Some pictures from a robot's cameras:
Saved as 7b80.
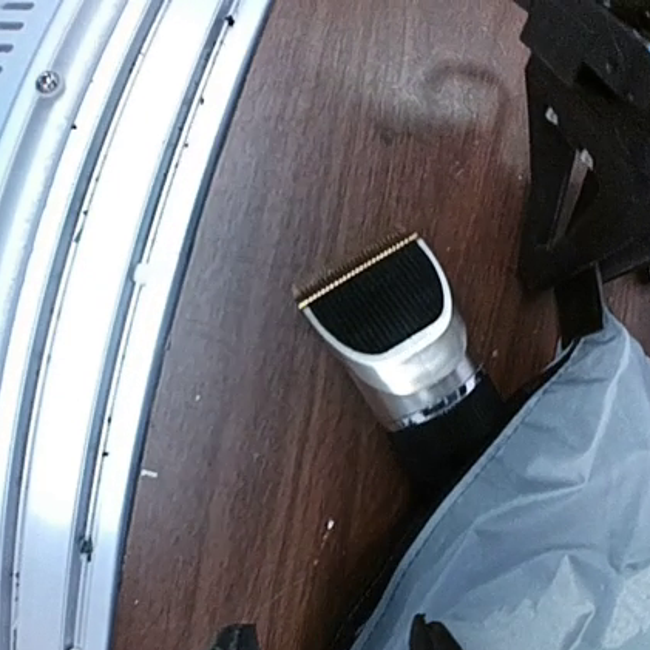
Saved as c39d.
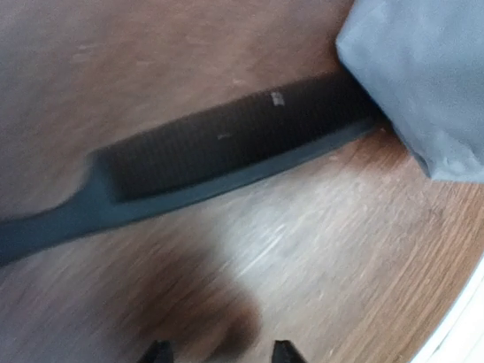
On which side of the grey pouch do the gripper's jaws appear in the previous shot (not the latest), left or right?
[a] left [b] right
a
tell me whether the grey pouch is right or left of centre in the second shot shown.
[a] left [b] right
b
